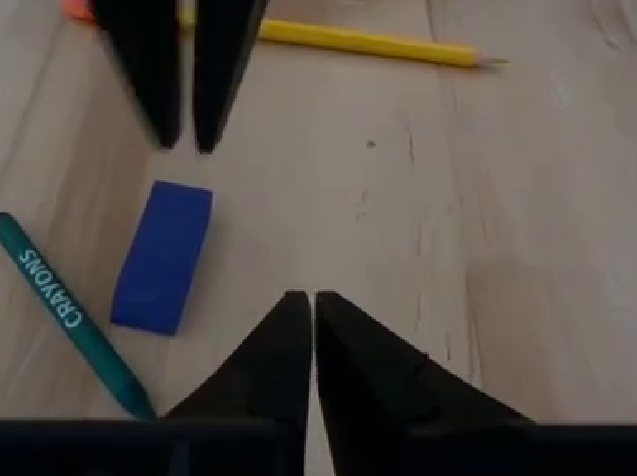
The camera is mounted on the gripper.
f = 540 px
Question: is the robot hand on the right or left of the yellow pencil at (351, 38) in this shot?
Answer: left

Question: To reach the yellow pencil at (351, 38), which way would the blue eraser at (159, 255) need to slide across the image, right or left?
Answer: right

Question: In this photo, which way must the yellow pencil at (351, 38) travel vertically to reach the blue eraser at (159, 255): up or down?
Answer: down

